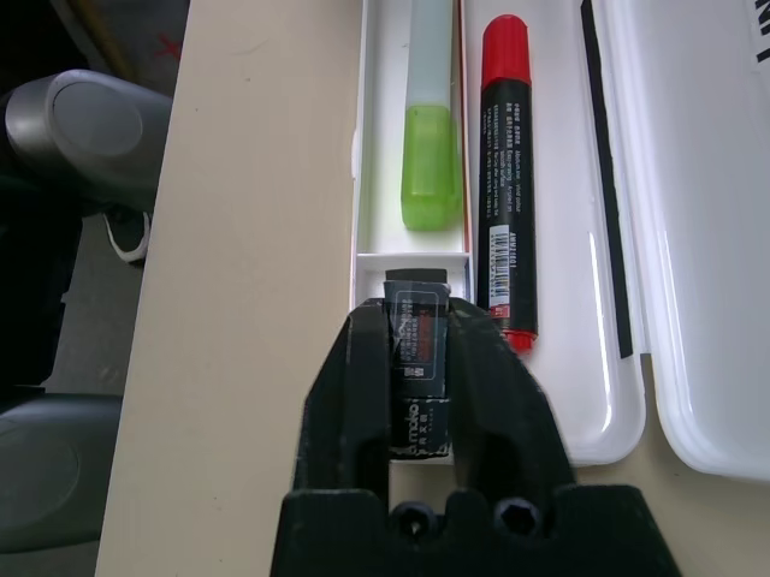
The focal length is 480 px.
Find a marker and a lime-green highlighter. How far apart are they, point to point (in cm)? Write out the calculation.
Marker: pixel (507, 183), depth ≈ 15.3 cm
Lime-green highlighter: pixel (431, 183), depth ≈ 15.1 cm
Difference in the image plane ≈ 2.5 cm
Depth difference = 15.3 - 15.1 = 0.2 cm
Distance = √(difference in the image plane² + depth difference²) = √(2.5² + 0.2²) = 2.5 cm
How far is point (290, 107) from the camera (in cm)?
18.6
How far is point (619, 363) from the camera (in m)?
0.144
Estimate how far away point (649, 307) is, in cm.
13.9
